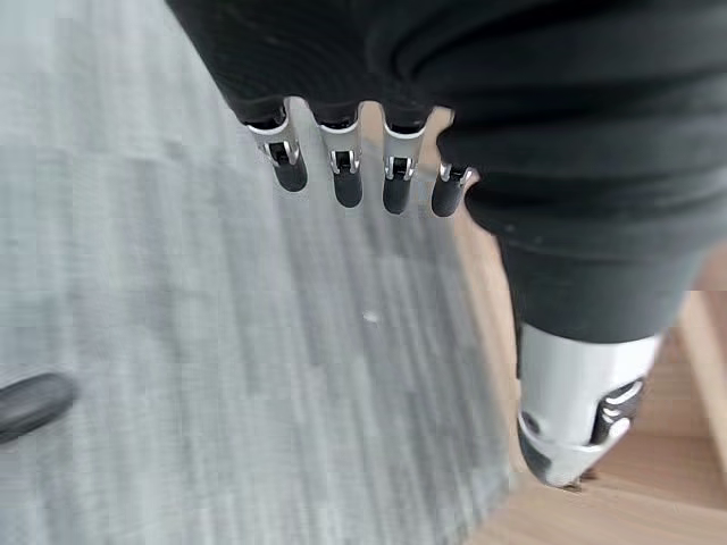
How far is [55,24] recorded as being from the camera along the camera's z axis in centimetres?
58.1

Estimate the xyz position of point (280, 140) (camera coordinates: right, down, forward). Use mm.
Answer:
(-35, -58, 136)

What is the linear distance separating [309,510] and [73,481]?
0.353 meters

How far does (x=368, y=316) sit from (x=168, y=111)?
21.53 inches

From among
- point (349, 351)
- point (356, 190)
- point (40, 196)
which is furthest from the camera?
point (349, 351)

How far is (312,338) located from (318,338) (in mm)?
13

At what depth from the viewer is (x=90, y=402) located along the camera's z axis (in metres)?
0.503

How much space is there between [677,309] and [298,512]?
0.702 meters

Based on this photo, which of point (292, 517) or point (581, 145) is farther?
point (292, 517)

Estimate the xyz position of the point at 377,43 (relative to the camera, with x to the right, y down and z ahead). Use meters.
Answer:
(0.001, -0.040, 0.058)

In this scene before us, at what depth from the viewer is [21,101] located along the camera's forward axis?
534mm

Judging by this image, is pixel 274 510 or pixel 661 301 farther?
pixel 274 510

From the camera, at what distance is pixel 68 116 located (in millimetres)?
566

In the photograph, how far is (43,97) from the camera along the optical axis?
55.1cm

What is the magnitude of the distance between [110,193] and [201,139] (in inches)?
7.58

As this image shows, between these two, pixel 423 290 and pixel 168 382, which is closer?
pixel 168 382

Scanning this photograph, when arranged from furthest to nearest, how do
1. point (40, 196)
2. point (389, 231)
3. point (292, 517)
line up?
1. point (389, 231)
2. point (292, 517)
3. point (40, 196)

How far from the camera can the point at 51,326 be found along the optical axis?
1.634ft

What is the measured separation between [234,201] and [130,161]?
171 mm

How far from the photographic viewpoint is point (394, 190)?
0.587ft

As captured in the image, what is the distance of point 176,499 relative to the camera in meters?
0.532

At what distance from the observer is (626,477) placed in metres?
0.756

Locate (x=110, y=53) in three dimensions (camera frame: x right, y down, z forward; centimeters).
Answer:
(-45.4, -41.6, 62.2)
